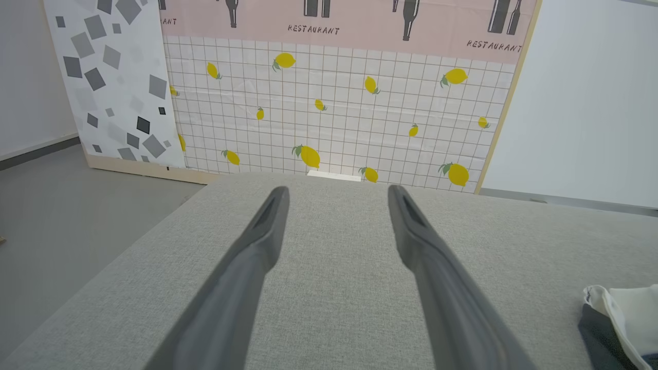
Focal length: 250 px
Q: Locate a wall and estimate the distance from the camera (m).
A: (x=360, y=103), 0.918 metres
Q: For the spot at (x=243, y=200) and the spot at (x=374, y=122), which is farther from the camera?
A: The spot at (x=374, y=122).
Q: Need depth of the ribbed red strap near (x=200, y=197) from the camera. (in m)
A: Not in this picture.
